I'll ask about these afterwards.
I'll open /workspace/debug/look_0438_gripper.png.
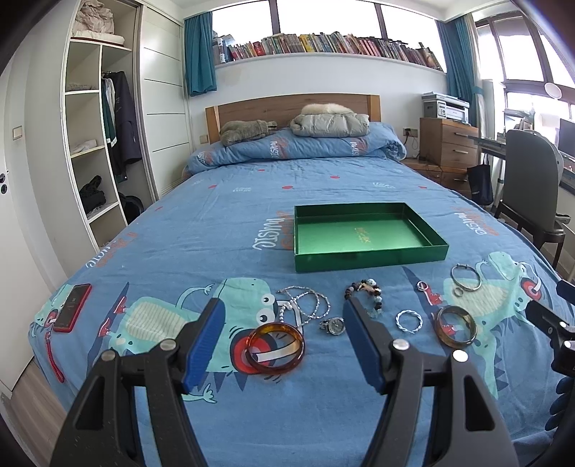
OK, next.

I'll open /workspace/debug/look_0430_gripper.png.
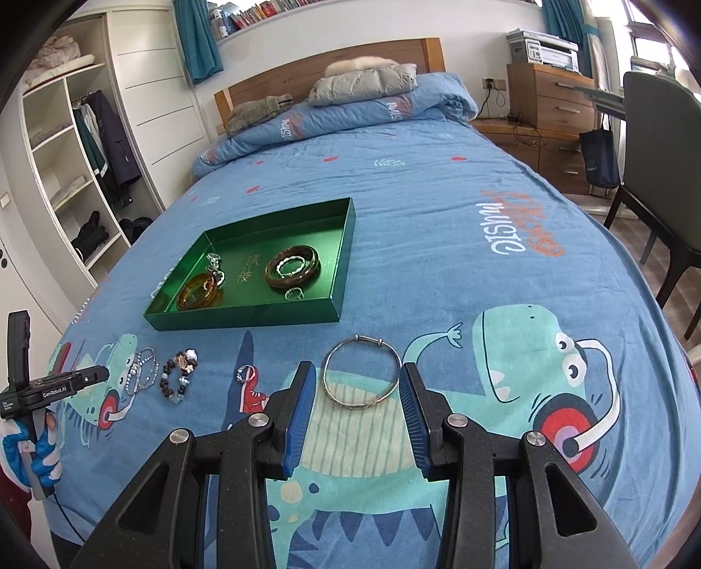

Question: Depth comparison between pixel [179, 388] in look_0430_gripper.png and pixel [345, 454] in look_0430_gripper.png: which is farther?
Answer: Pixel [179, 388] in look_0430_gripper.png, by depth.

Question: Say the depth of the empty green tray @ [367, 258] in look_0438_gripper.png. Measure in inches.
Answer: 13.8 inches.

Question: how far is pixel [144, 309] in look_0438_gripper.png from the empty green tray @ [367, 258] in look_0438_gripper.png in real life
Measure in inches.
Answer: Roughly 15.8 inches in a straight line.

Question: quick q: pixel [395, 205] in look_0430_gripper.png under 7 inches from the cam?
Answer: no

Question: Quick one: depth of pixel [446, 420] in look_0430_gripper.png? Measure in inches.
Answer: The camera is 3.0 inches from pixel [446, 420] in look_0430_gripper.png.

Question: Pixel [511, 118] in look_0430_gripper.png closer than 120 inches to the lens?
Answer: yes

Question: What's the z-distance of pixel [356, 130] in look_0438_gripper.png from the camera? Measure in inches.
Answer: Roughly 51.1 inches from the viewpoint.

